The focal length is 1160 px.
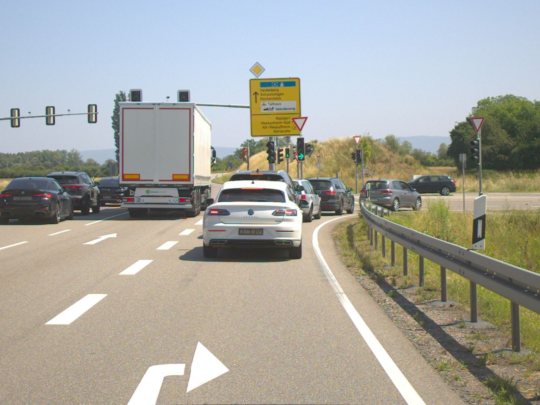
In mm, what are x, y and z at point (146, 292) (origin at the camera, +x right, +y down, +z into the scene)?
(-1596, 1163, 14958)

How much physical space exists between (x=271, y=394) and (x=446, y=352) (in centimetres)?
279

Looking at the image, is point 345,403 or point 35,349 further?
point 35,349

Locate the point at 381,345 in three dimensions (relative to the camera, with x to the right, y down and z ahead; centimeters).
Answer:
(101, 129, 1050)

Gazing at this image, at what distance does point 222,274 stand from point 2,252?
258 inches

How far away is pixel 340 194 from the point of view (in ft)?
143

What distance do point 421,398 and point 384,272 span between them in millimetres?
10778

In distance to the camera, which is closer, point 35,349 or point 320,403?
point 320,403

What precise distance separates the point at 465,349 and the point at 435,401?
2.77 m

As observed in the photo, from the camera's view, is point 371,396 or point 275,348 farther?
point 275,348

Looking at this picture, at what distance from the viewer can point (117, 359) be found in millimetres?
9520

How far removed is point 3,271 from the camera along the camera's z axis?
18.1 m

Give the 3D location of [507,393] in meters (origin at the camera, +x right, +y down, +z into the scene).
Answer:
(1.71, 1.36, 8.35)

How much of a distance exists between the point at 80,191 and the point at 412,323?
31730 mm

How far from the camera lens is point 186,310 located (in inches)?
514

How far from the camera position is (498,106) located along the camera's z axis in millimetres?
54468

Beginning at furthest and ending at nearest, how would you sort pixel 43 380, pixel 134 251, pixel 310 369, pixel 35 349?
pixel 134 251 > pixel 35 349 > pixel 310 369 > pixel 43 380

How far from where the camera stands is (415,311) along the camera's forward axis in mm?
13438

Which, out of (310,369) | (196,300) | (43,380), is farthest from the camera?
(196,300)

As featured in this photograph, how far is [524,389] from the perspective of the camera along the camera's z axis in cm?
844

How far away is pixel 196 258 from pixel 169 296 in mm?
6458

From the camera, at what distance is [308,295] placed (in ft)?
48.9

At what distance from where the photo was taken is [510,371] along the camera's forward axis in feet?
30.7
